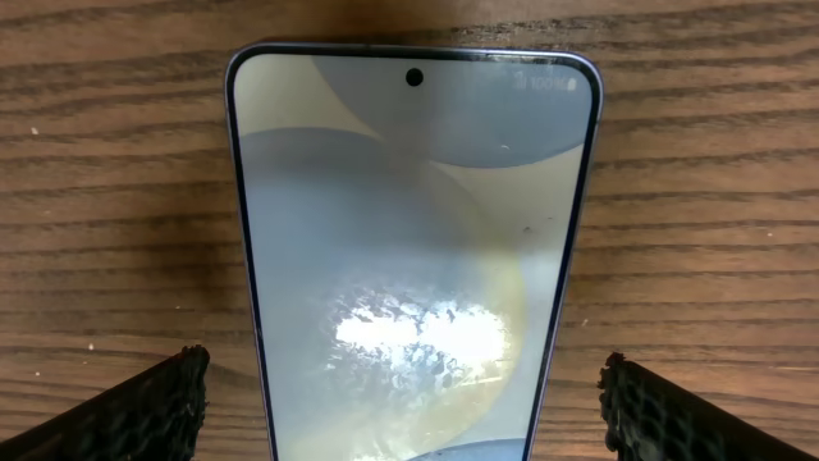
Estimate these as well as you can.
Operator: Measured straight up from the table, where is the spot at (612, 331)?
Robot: It's 0.0 cm up.
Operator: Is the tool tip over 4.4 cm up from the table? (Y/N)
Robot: N
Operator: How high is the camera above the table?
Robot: It's 9.5 cm up.
